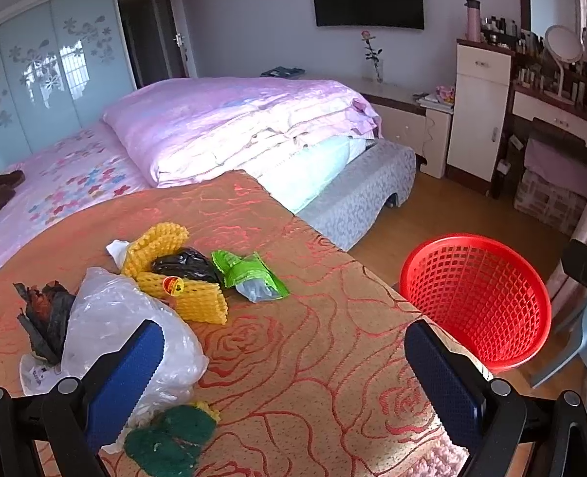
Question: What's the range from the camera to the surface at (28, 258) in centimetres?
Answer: 35.4cm

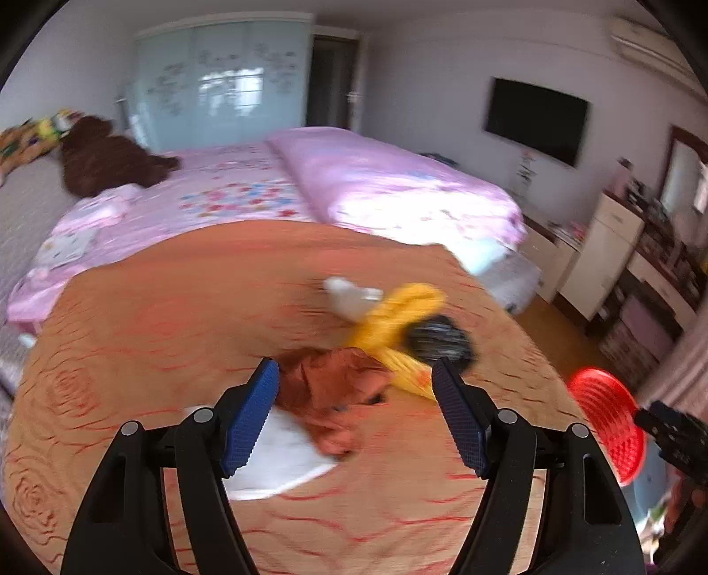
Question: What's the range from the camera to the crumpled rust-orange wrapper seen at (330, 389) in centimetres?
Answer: 15.3cm

